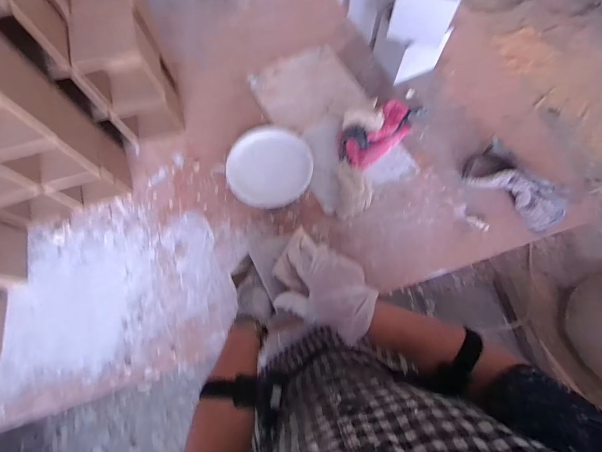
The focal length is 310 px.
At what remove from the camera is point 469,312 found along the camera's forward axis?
1237 mm

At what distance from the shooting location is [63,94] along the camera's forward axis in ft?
1.713

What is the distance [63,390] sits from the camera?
567mm

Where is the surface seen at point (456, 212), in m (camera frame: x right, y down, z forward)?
(0.325, -0.028, 0.654)

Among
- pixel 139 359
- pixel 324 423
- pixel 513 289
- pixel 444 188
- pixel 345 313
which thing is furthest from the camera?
pixel 513 289

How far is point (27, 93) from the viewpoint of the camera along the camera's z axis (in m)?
0.466

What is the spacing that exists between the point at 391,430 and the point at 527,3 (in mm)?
2240

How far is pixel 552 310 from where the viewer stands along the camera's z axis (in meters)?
1.224

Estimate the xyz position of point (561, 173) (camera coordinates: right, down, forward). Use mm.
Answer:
(560, -113, 671)

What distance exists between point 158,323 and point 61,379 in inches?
7.52

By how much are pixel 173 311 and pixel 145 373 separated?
0.377ft

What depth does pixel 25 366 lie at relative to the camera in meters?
0.580

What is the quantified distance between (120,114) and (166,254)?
0.300m

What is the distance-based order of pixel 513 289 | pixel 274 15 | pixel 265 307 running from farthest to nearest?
pixel 513 289
pixel 274 15
pixel 265 307

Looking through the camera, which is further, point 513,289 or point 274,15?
point 513,289

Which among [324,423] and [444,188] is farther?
[444,188]

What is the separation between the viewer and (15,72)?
442mm

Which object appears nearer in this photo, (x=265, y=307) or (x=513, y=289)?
(x=265, y=307)

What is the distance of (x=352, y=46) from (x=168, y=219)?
0.612 meters

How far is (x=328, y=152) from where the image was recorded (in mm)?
685

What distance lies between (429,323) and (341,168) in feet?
1.219

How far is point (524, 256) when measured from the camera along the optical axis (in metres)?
1.289

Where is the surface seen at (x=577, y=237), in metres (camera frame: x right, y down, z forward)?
(1.096, 0.045, 1.246)
